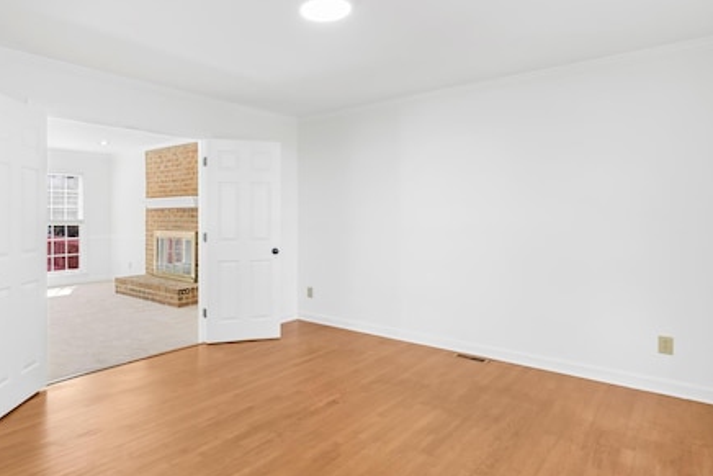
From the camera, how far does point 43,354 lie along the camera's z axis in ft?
9.98

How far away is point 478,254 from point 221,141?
268 centimetres

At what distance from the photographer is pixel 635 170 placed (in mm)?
3575

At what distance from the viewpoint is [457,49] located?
3.28m

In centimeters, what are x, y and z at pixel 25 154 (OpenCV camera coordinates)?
(-227, -57, 280)

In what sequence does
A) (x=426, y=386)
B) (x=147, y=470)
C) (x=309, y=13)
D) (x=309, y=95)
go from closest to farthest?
(x=147, y=470), (x=309, y=13), (x=426, y=386), (x=309, y=95)

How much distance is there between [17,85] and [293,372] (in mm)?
2978

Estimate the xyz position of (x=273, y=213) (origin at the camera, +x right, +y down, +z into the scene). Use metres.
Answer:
(-0.90, -0.26, 4.69)

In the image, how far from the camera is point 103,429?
2.51 metres

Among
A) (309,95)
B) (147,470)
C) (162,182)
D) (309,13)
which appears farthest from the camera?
(162,182)

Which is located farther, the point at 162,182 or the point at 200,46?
the point at 162,182

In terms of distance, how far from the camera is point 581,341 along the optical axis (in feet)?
12.5

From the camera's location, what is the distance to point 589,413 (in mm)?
3159

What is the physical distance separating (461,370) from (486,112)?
2238 mm

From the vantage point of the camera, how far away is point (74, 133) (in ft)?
20.4

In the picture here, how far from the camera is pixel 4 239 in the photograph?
102 inches

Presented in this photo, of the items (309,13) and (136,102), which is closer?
(309,13)

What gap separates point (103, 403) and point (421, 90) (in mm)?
3737

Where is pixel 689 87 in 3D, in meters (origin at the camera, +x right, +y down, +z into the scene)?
(2.22, -1.03, 3.39)

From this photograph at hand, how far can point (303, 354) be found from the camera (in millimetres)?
4142

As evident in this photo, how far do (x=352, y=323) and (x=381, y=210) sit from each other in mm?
1306

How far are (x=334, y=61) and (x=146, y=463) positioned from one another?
293 cm

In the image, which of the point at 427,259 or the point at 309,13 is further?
the point at 427,259
